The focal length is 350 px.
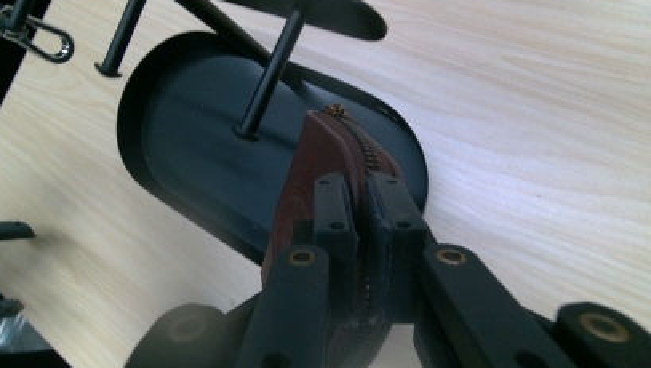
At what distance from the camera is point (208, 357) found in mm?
51

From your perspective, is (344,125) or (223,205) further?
(223,205)

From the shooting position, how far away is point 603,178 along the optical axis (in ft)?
0.742

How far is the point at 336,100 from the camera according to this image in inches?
11.27

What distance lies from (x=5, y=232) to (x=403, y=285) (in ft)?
1.363

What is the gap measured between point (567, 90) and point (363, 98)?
0.141m

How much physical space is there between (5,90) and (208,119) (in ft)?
1.107

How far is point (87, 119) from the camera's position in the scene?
379mm

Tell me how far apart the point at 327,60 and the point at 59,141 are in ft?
1.053

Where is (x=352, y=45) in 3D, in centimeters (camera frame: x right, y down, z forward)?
(2.3, -11.7, 29.2)

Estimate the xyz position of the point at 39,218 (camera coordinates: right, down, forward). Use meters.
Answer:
(-0.321, 0.039, 0.386)

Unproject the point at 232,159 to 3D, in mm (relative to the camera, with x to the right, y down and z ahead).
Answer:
(-84, -22, 313)

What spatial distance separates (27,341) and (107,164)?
217 millimetres

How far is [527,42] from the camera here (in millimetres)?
250

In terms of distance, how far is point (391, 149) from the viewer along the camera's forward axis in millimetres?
268

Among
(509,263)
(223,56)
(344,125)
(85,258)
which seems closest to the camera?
(344,125)

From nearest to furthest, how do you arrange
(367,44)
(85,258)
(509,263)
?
(509,263), (367,44), (85,258)

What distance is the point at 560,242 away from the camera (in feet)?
0.755

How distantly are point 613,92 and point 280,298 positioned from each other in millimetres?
274

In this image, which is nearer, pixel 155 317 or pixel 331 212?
pixel 331 212

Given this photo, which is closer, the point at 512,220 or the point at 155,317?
the point at 512,220

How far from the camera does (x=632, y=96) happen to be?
22.6 centimetres

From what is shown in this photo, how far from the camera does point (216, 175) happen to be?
1.041ft
